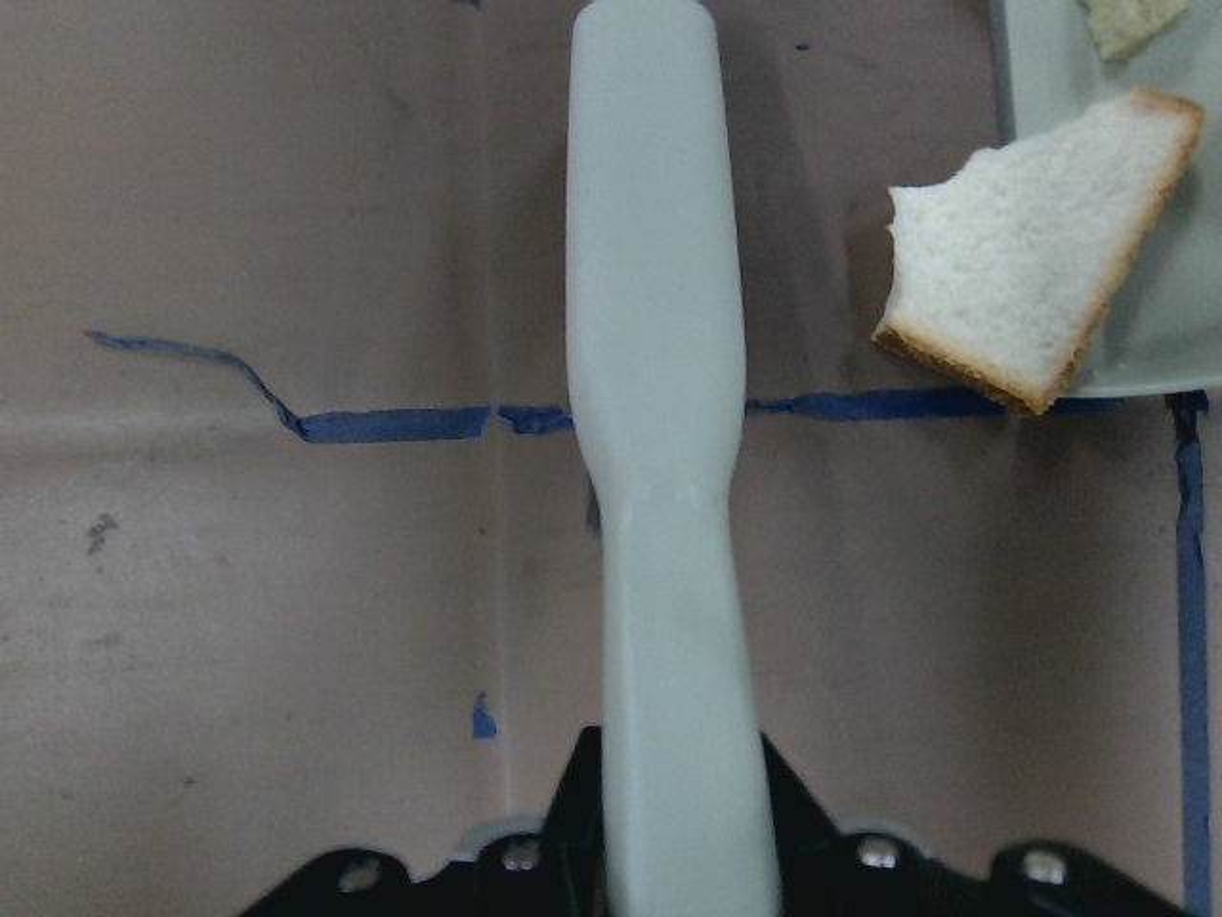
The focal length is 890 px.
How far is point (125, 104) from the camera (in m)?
0.275
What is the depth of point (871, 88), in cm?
28.7
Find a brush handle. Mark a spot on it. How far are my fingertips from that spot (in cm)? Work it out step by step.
Where the fingertips would meet: at (684, 780), depth ≈ 16.0 cm
Brush handle: at (655, 291), depth ≈ 14.9 cm
Ahead = object depth - fingertip depth = 14.9 - 16.0 = -1.1 cm
Right of the fingertips ≈ -0.6 cm
Down from the fingertips ≈ -8.6 cm
Distance = √(ahead² + right² + down²) = √((-1.1)² + (-0.6)² + (-8.6)²) = 8.7 cm
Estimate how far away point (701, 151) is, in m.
0.156
